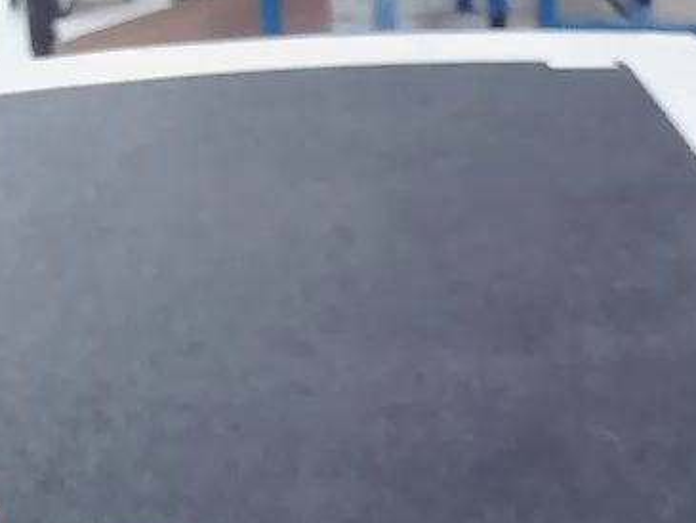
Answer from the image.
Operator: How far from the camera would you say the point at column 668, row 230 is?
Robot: Around 620 millimetres.
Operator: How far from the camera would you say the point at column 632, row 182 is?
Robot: Around 692 millimetres.
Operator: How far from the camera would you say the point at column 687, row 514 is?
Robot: Around 387 millimetres.
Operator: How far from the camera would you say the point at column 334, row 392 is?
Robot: Around 477 millimetres.
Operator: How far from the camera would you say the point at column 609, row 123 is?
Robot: Around 802 millimetres.
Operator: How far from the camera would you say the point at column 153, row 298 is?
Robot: Around 567 millimetres.
